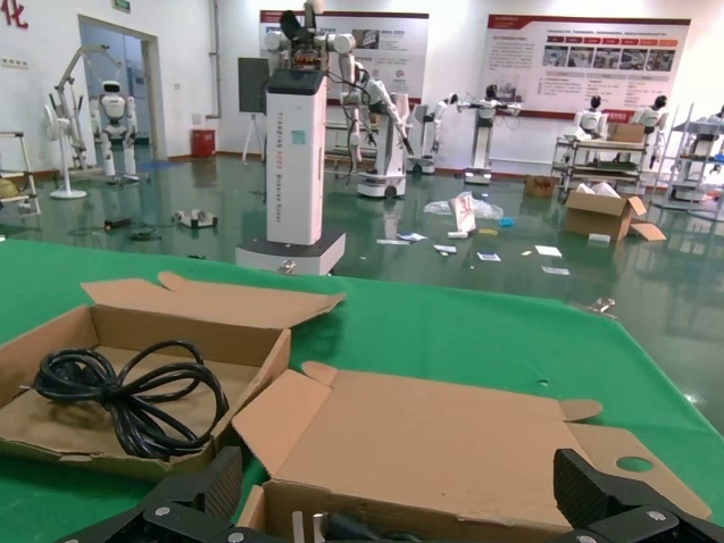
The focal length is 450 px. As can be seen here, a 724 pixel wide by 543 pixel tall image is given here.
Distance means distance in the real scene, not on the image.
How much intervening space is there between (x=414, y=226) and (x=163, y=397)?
409.4 centimetres

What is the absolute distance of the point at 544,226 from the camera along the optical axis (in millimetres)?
4723

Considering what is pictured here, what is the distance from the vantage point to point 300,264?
8.162 feet

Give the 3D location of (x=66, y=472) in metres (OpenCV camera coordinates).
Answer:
(-0.236, 0.160, 0.351)

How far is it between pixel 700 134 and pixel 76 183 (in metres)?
7.607

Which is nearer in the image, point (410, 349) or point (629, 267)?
point (410, 349)

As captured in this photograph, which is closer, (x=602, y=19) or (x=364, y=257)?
(x=364, y=257)

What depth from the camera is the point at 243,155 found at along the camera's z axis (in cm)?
717.3

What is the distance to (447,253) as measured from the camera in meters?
3.640

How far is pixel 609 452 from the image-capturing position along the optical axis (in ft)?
1.263

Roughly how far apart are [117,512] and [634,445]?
0.430 m

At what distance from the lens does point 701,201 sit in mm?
5582

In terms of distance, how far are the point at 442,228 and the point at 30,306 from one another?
13.131 feet

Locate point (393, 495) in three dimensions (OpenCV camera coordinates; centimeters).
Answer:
(2.1, 14.5, 28.4)

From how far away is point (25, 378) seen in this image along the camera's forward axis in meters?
0.436

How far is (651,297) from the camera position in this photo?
9.765ft

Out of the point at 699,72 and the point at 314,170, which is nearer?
the point at 314,170

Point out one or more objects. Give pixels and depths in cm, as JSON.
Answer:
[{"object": "lid", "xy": [452, 435], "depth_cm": 38.6}, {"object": "plug", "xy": [348, 527], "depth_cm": 25.8}]
